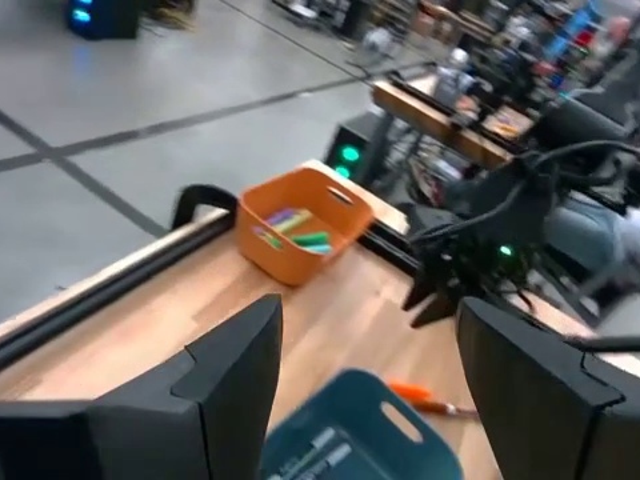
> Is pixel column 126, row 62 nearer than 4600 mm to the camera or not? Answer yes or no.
yes
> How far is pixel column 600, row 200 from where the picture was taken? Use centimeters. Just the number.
175.9
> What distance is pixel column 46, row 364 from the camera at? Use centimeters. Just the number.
40.0
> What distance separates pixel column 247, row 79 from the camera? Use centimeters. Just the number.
373.6
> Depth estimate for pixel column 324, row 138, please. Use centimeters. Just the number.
336.6
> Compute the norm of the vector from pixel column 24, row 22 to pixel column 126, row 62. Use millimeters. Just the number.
669
